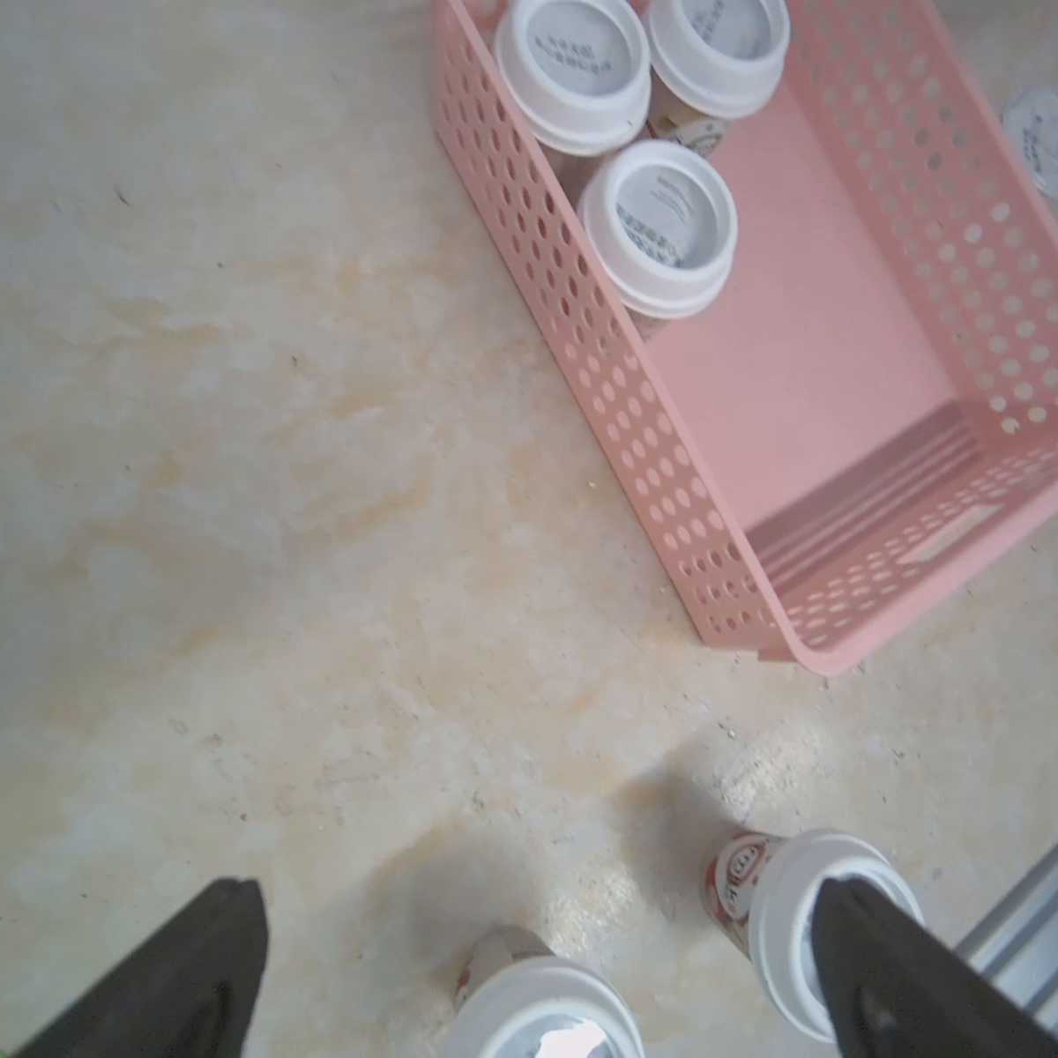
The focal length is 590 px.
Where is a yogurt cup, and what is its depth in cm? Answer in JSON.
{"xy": [656, 207], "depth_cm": 26.2}
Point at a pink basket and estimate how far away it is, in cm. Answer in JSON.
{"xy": [845, 435], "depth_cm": 34.9}
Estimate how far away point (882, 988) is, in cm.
7.4
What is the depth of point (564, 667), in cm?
29.2
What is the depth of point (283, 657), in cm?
26.4
